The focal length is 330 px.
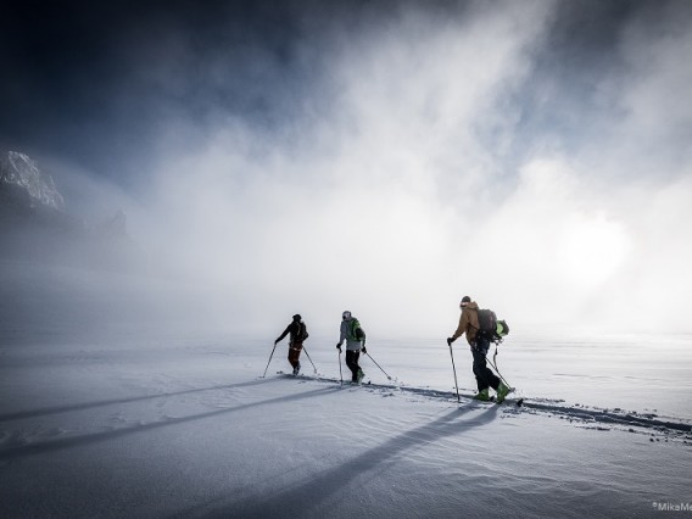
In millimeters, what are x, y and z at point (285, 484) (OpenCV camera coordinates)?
(-687, 2575, 3711)

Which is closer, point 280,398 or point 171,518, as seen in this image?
point 171,518

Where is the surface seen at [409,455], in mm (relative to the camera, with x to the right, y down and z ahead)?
(903, 2798, 4658)

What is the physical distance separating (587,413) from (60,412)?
11196mm

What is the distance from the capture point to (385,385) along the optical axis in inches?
422

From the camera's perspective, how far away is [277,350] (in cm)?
2805

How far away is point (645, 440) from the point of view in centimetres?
519

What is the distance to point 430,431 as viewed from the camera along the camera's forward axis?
5751 millimetres

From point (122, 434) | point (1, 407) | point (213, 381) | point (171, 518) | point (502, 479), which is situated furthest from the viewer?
point (213, 381)

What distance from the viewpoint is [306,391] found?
983cm

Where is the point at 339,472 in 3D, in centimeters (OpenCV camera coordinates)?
(-9, 266, 407)

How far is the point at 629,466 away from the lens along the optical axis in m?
4.21

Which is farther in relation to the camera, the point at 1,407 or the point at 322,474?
the point at 1,407

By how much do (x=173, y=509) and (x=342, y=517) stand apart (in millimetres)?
1632

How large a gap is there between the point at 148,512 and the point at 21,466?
8.26 feet

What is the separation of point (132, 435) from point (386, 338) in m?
40.5

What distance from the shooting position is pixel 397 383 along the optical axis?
1150 cm

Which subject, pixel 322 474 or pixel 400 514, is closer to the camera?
pixel 400 514

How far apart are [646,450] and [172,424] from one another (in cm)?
770

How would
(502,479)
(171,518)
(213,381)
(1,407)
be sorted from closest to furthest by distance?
(171,518) → (502,479) → (1,407) → (213,381)

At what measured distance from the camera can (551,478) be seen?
3.86 meters

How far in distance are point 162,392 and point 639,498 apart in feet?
33.3

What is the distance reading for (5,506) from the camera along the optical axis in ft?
10.2
